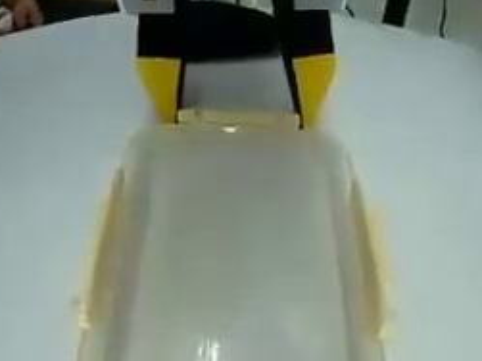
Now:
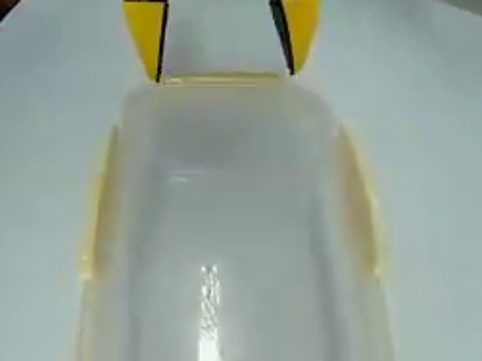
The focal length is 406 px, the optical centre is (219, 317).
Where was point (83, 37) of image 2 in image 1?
out of view
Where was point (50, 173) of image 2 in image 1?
out of view
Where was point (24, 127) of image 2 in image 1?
out of view
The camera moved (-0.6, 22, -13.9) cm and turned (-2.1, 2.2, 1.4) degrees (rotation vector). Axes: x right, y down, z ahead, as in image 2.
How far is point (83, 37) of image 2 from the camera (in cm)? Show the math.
In image 1: out of view, so can't triangulate
Depth ≈ 33.3 cm
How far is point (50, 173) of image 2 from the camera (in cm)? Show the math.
In image 1: out of view, so can't triangulate
Depth ≈ 25.4 cm
